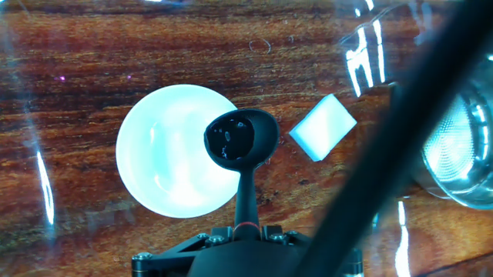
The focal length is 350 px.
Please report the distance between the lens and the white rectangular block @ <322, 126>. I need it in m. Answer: 0.601 metres.
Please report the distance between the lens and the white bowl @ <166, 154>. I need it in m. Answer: 0.539 metres.
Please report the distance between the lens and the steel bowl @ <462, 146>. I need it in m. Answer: 0.708 metres.
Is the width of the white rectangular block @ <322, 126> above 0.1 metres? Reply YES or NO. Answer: NO.
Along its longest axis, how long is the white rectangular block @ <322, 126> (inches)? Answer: 4.2 inches.
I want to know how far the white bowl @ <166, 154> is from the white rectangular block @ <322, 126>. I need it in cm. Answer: 26.6 centimetres.
